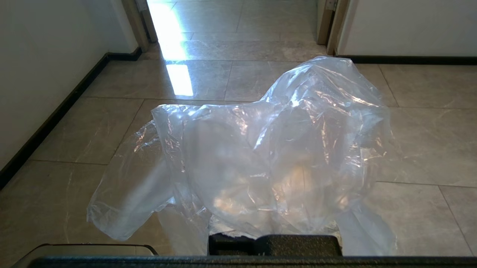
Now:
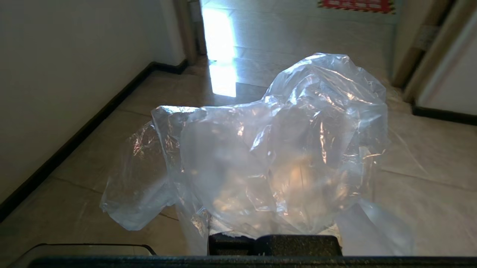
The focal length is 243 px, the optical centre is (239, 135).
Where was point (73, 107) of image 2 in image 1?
[40, 95]
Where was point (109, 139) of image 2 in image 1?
[80, 121]
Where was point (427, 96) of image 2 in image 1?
[342, 46]
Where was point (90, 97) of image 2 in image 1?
[54, 86]
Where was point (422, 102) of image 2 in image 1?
[339, 51]
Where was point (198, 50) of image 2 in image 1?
[149, 38]
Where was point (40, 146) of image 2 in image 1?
[15, 131]
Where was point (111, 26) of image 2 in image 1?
[63, 19]
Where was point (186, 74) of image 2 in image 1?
[142, 60]
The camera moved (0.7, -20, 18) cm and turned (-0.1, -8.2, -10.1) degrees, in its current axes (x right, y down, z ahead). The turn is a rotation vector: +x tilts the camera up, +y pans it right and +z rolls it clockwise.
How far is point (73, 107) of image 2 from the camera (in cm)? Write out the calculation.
In image 1: (40, 95)
Lens distortion: small
Without the rotation = (40, 95) rotated by (0.1, 8.2, 10.1) degrees = (101, 70)
Shift in y = 70 - 107 = -37 px
Pixels from centre = 70 - 135 = -65 px
Depth = (focal length * move down - pixels from centre * move ahead) / shift = (243 * (-20) - (-65) * 18) / (-37) = (-4860 - (-1170)) / (-37) = -3690 / (-37) = 99.7 cm
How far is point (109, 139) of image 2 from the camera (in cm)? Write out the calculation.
In image 1: (80, 121)
Lens distortion: small
Without the rotation = (80, 121) rotated by (0.1, 8.2, 10.1) degrees = (130, 99)
Shift in y = 99 - 139 = -40 px
Pixels from centre = 99 - 135 = -36 px
Depth = (focal length * move down - pixels from centre * move ahead) / shift = (243 * (-20) - (-36) * 18) / (-40) = (-4860 - (-648)) / (-40) = -4212 / (-40) = 105.3 cm
